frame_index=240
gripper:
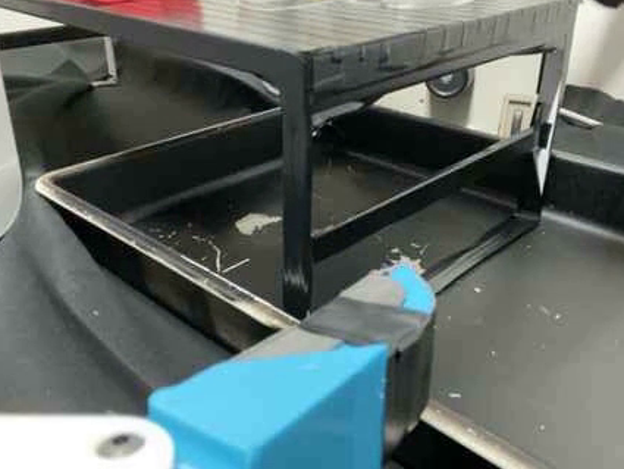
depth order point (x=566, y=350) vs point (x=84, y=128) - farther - Point (x=84, y=128).
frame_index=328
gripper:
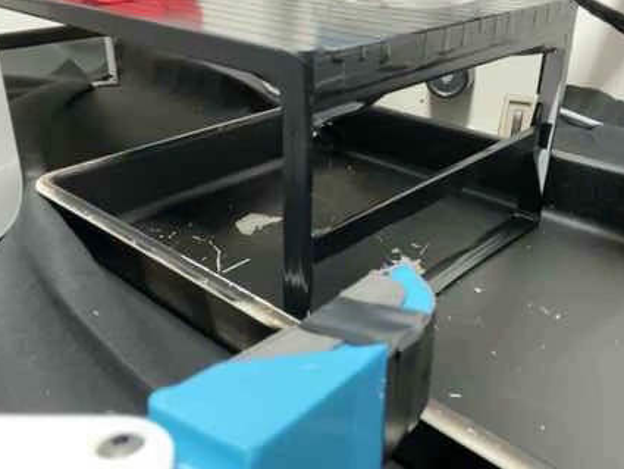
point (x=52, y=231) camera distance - 35.4 centimetres.
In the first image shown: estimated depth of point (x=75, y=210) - 36.2 centimetres.
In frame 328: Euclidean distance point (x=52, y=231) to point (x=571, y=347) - 27.4 centimetres.
